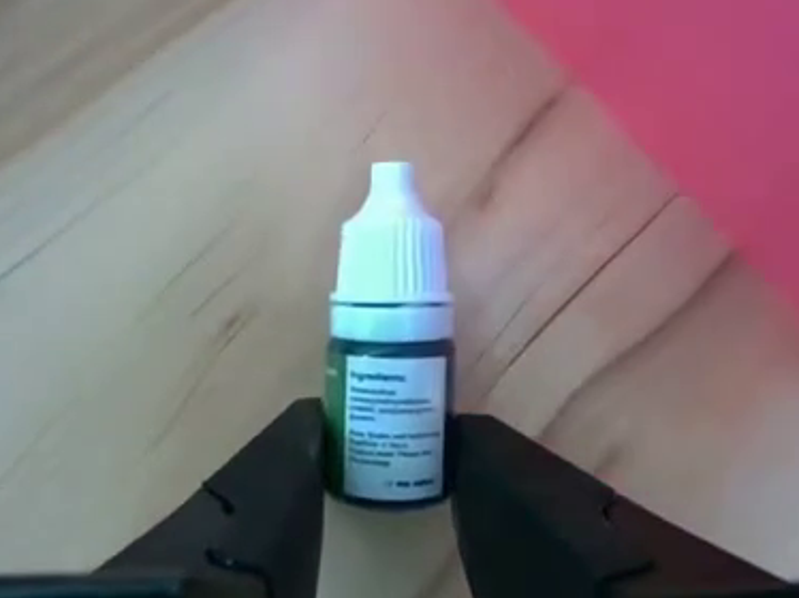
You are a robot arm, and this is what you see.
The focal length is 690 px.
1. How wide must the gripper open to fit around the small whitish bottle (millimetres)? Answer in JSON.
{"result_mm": 17}
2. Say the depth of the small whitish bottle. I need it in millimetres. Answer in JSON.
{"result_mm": 94}
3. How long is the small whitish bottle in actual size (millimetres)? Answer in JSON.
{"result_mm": 48}
